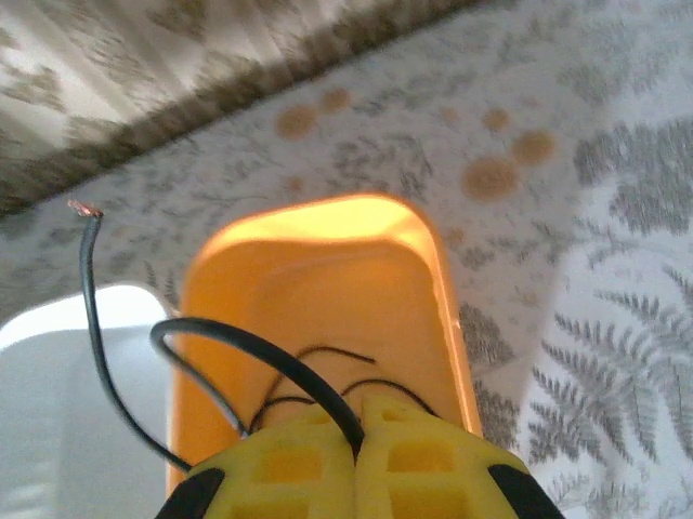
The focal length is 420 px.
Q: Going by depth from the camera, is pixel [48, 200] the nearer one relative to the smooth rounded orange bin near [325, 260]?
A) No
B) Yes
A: A) No
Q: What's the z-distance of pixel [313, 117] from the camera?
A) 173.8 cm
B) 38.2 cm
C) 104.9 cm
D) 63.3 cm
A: B) 38.2 cm
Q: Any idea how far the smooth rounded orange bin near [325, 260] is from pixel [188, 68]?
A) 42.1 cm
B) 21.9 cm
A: B) 21.9 cm
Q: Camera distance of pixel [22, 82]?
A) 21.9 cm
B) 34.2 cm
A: B) 34.2 cm
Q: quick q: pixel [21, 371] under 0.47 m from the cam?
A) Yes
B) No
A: A) Yes
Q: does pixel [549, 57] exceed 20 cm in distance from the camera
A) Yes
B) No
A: A) Yes
